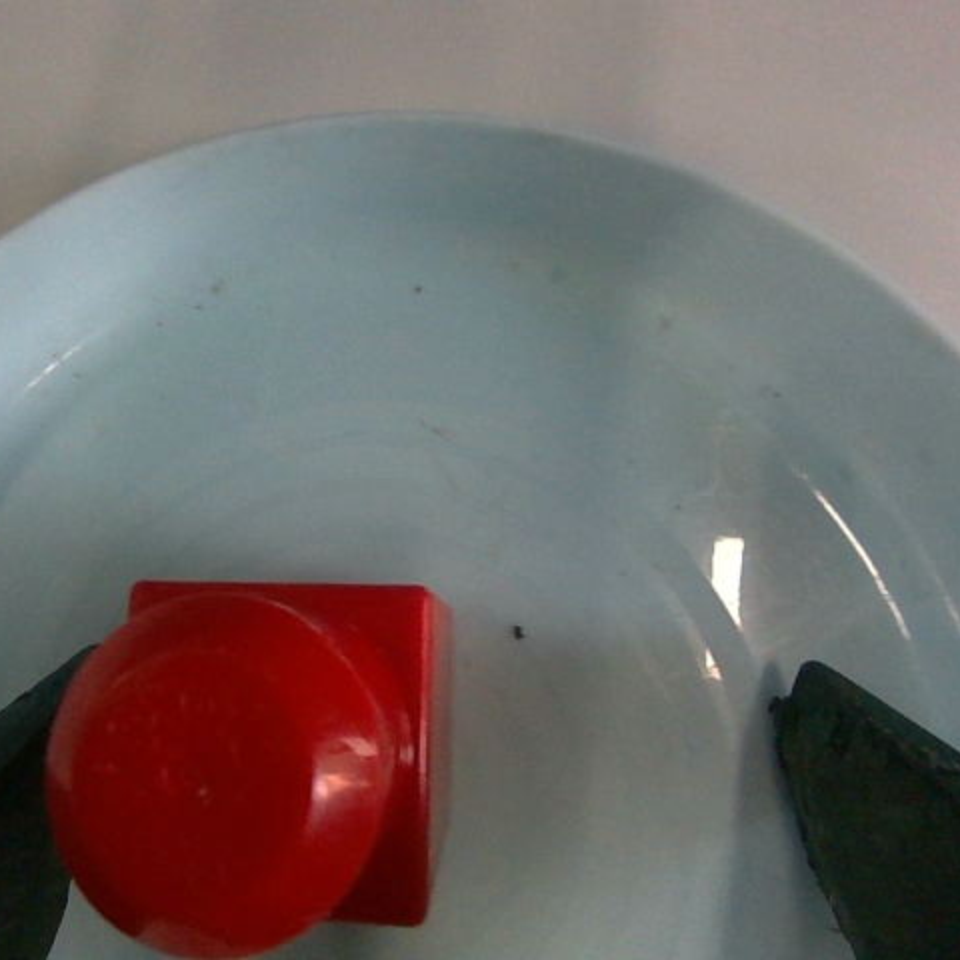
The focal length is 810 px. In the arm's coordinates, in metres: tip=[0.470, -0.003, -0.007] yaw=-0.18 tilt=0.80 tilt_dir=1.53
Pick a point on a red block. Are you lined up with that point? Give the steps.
Red block: pixel (271, 751)
Going straight down, the gripper lands at: (443, 678)
Gap right in the image: about -0.011 m
Gap up in the image: about -0.007 m
Image right, in the arm's axes = (cos(yaw), sin(yaw)) = (cos(-0.18), sin(-0.18)) = (0.984, -0.179)
Image up, in the arm's axes = (-sin(yaw), cos(yaw)) = (0.179, 0.984)
Move = gap right * image right + gap up * image up = -0.011 * (0.984, -0.179) + (-0.007) * (0.179, 0.984) = (-0.012, -0.005) m
New position = tip + move = (0.470, -0.003) + (-0.012, -0.005) = (0.458, -0.008) m
Distance to move = sqrt((-0.012)^2 + (-0.005)^2) = 0.013 m
Lined up (within 0.02 m)? 0.013 < 0.02, so yes
